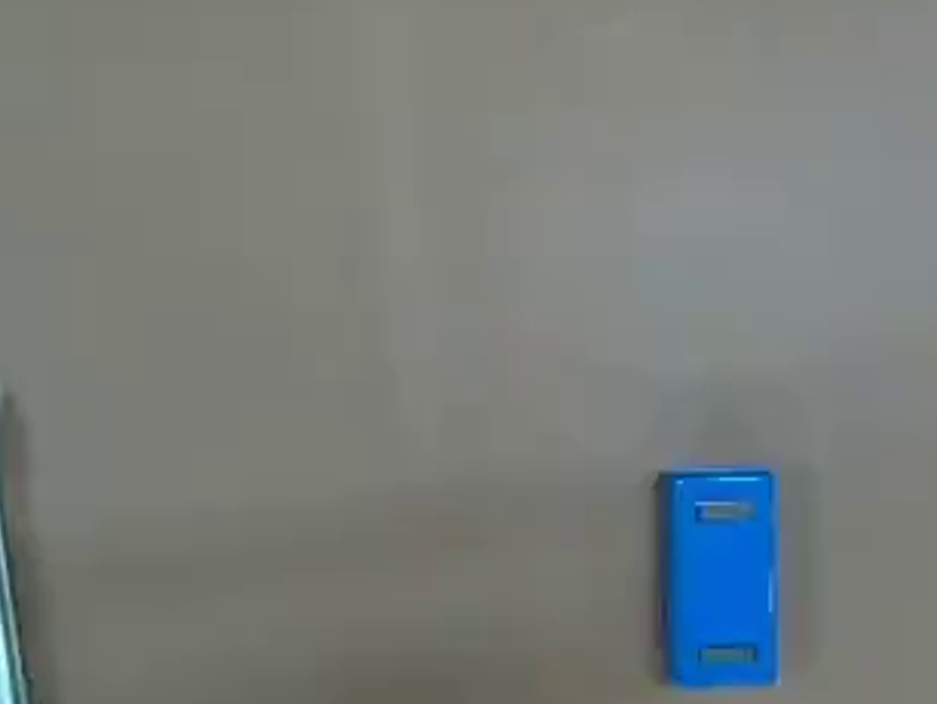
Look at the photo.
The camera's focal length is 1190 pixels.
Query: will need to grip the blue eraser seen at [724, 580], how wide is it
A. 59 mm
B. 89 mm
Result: A. 59 mm
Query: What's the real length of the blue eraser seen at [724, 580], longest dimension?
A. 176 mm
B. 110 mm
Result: B. 110 mm
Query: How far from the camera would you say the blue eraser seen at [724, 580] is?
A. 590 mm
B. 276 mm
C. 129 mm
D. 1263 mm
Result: A. 590 mm
